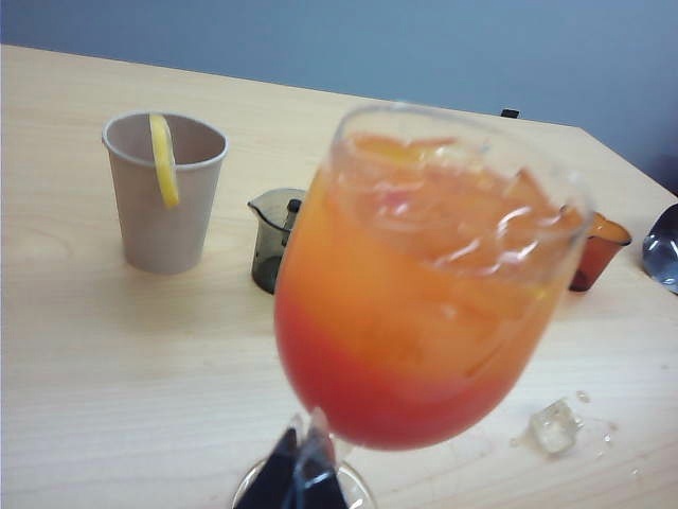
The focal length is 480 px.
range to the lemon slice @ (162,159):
0.252 m
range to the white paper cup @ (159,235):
0.315 m
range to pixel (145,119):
0.326 m
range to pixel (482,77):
2.114 m
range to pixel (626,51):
2.242 m
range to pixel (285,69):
1.829 m
